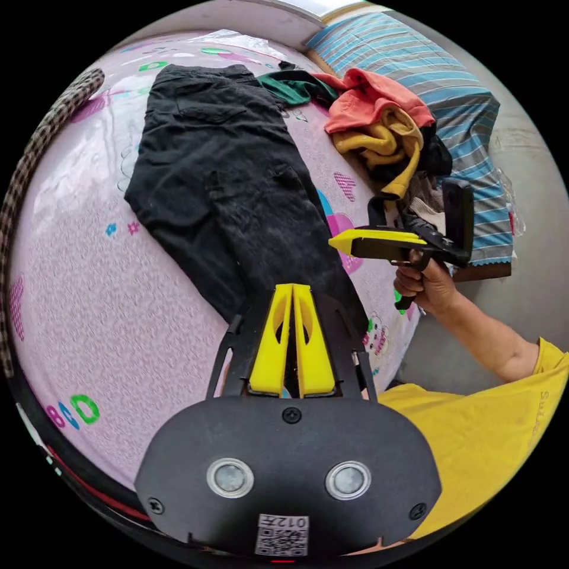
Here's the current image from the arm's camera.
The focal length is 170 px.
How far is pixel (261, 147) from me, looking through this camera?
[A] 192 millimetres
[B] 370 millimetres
[A]
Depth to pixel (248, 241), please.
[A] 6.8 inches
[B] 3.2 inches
[A]
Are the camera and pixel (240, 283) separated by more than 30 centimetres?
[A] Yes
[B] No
[B]
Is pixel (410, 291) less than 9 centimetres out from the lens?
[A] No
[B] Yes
[A]
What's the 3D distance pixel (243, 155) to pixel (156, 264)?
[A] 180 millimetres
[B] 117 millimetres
[A]
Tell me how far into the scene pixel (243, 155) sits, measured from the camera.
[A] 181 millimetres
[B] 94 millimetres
[A]
